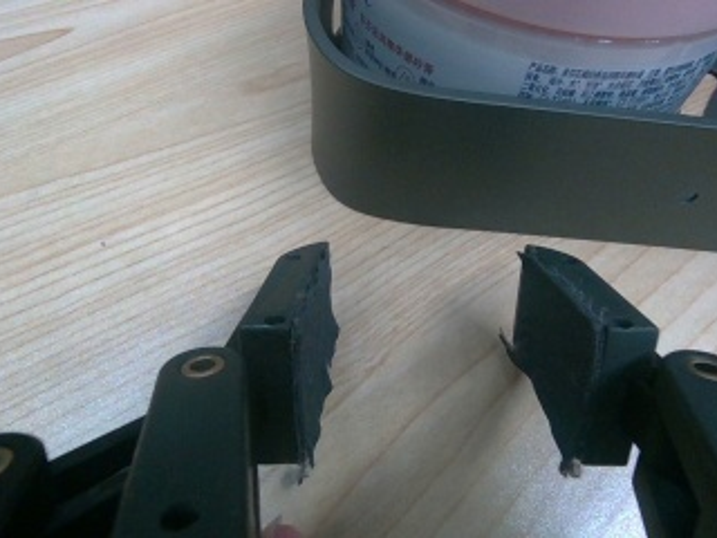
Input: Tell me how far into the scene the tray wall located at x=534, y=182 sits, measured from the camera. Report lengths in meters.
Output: Its depth is about 0.107m.
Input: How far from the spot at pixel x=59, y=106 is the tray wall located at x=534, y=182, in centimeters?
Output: About 13.3cm apart.
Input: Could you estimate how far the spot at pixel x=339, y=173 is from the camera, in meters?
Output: It's 0.119m away.
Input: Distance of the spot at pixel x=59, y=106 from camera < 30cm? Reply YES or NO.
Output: YES
